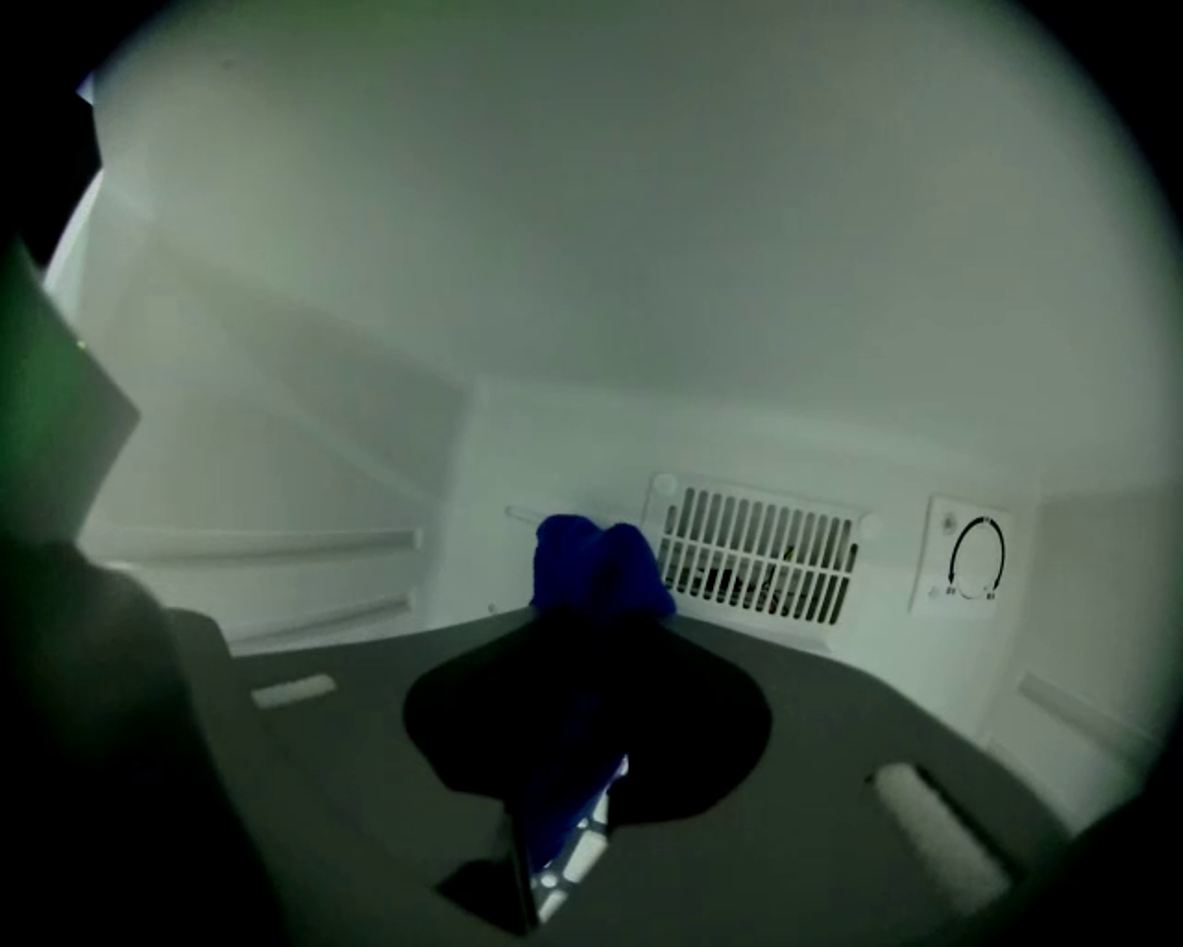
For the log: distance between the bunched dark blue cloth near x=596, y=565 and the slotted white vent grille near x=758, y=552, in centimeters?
~6.9cm
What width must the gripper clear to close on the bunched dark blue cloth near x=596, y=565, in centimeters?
Looks like 3.7cm.
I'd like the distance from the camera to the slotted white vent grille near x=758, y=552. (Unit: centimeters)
Its depth is about 10.7cm.
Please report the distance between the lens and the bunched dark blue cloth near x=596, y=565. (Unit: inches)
Estimated at 4.0in.
